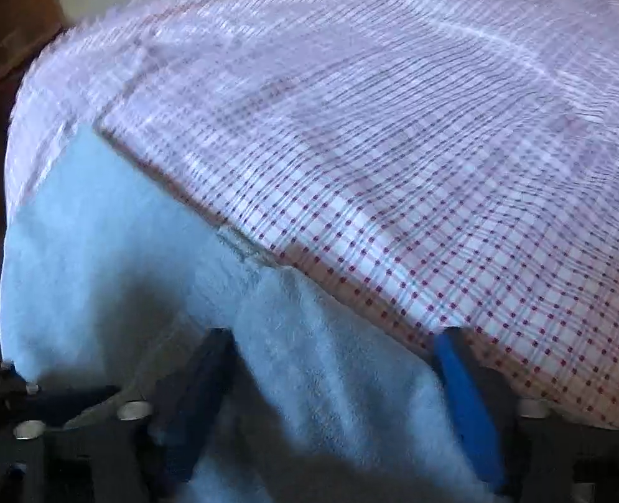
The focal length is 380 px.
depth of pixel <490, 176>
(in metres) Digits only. 0.154
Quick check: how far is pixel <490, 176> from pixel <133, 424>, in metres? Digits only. 0.161
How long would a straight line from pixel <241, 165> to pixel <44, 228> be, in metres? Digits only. 0.156
